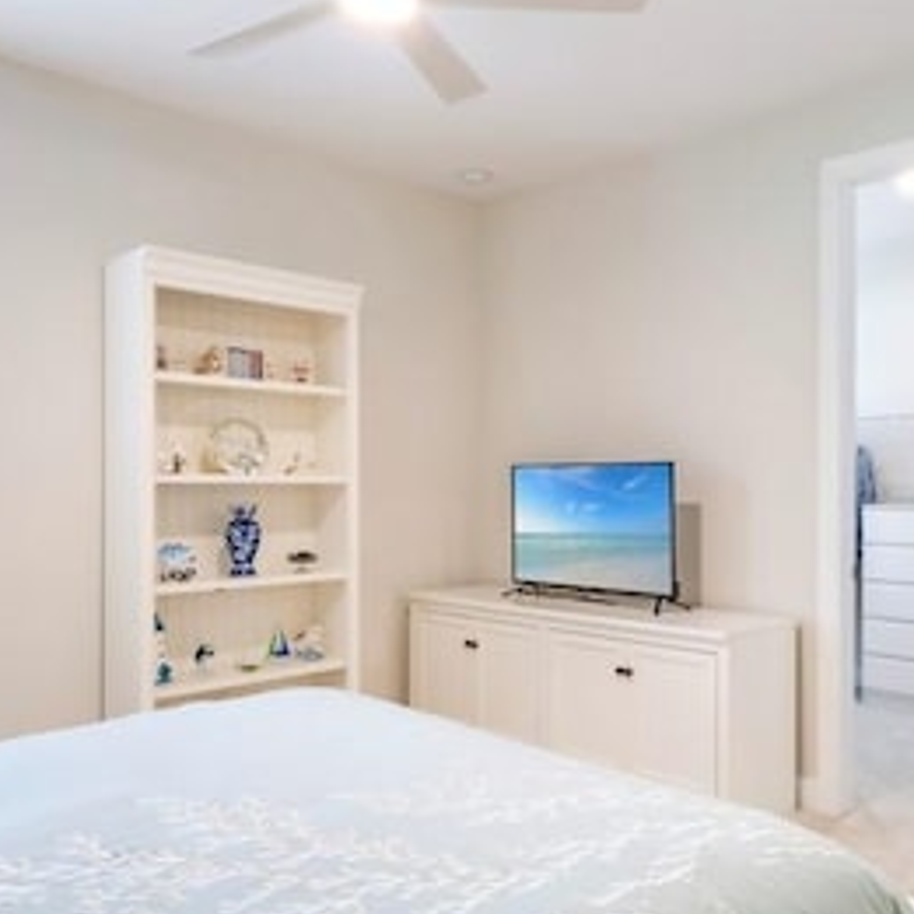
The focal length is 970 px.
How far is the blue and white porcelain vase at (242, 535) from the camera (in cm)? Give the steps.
Endpoints: (242, 502), (242, 578)
Real size ≈ 29.4 cm
Apparent size = 578 − 502 = 76 px
Depth = focal length × real size ÷ apparent size = 970 × 29.4 ÷ 76 = 375.2 cm
